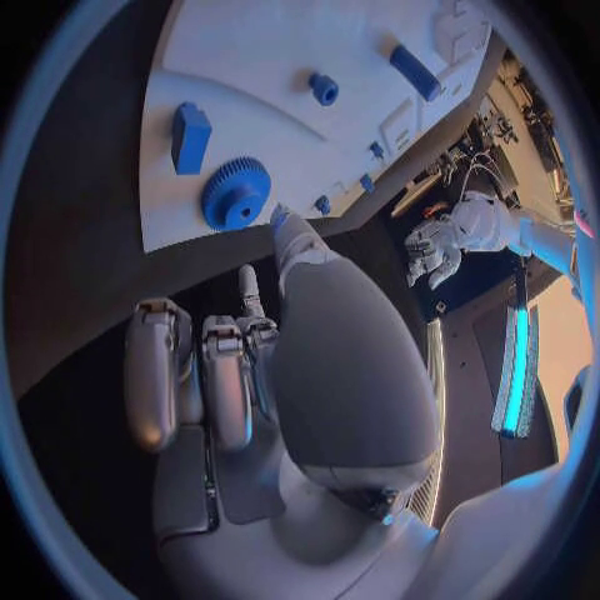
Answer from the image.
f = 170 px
Which is the more distant of point <251, 201> and point <195, 163>?
(1) point <195, 163> (2) point <251, 201>
2
Which is the more distant of point <401, 139> and point <249, 220>?
(1) point <401, 139> (2) point <249, 220>
1
Which is the more distant of point <438, 348> and point <245, 204>?
(1) point <245, 204> (2) point <438, 348>
2
Report the depth value at point <354, 118>.
(1) 11.4 cm (2) 22.0 cm
1
How far is it from point <251, 201> over to point <438, 348>?
(1) 480.3 cm (2) 261.1 cm
2
I need the actual distance from point <195, 163> to point <249, 220>, not the on-screen one.
(1) 7.9 cm (2) 13.2 cm
1
